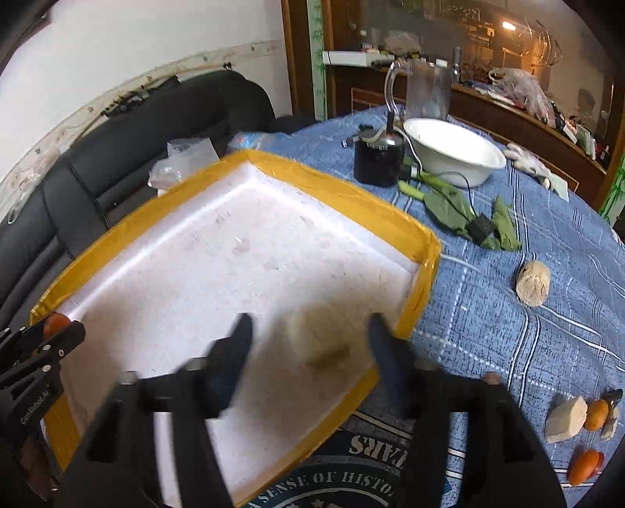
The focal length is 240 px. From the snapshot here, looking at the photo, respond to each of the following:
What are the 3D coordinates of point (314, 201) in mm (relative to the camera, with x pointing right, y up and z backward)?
(5, 53, -223)

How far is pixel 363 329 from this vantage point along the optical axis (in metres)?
0.155

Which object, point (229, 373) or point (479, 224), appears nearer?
point (229, 373)

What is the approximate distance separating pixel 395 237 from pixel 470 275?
77 millimetres

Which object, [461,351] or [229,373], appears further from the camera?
[461,351]

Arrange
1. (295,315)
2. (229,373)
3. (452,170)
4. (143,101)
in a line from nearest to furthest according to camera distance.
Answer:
(229,373)
(295,315)
(452,170)
(143,101)

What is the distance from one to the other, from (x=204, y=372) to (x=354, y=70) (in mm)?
1061

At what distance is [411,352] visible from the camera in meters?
0.081

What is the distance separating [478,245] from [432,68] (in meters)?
0.294

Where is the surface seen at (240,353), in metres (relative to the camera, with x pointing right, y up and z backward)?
(-0.028, -0.039, -0.089)

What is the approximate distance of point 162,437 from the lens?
103 millimetres

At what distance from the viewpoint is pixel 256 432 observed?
11.3 cm

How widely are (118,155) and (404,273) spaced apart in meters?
0.931

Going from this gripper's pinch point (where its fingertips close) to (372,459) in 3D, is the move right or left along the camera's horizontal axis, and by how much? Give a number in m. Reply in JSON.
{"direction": "right", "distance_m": 0.035}

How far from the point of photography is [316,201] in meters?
0.221

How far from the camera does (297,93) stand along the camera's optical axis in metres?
1.065

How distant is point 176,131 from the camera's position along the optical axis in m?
0.725

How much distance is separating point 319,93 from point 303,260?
1.266 m

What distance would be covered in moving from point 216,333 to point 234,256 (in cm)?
7.0

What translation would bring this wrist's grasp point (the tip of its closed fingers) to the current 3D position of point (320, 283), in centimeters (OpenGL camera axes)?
(0.7, 1.7, -5.0)

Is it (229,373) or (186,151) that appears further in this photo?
(186,151)

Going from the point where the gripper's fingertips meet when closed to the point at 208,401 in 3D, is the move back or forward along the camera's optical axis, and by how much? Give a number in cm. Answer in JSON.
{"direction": "back", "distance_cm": 6.6}

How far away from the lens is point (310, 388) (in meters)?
0.131

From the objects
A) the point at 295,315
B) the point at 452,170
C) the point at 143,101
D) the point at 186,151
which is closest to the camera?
the point at 295,315

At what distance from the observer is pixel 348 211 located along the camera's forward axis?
0.663 feet

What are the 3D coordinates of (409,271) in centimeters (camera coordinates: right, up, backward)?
(8.0, -1.1, -18.0)

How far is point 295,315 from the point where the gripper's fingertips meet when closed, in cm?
3.6
